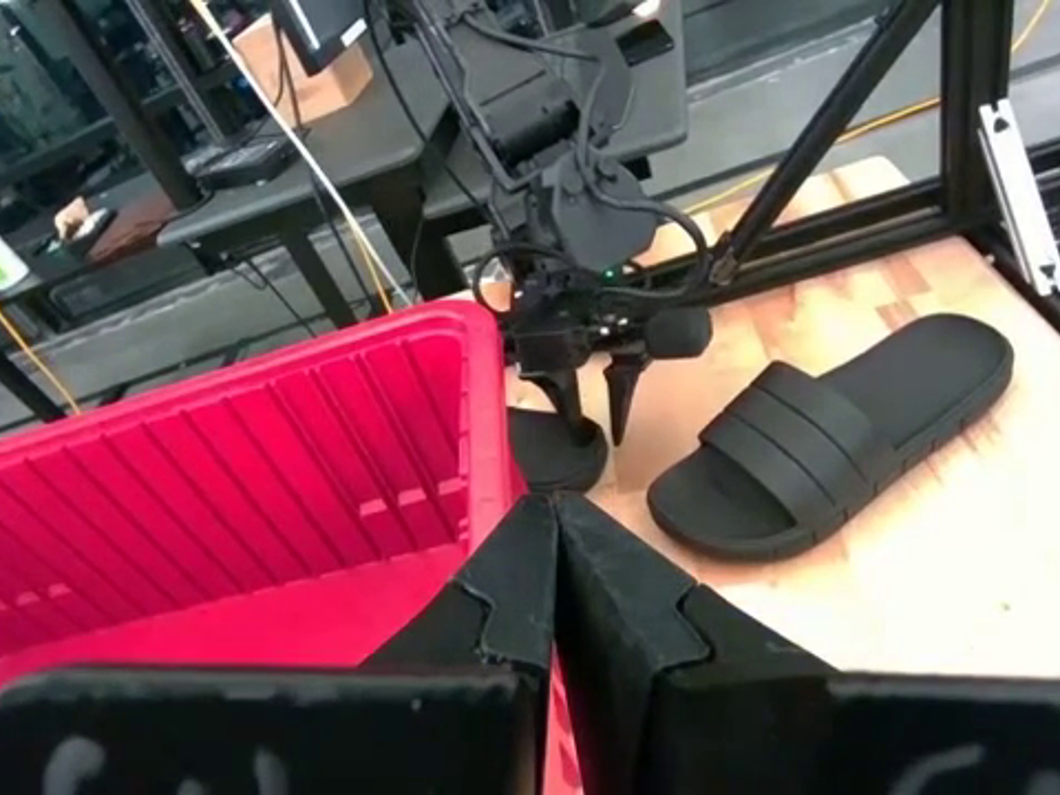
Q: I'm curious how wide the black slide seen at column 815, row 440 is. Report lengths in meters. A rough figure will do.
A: About 0.11 m
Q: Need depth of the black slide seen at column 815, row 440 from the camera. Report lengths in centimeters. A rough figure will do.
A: About 45 cm
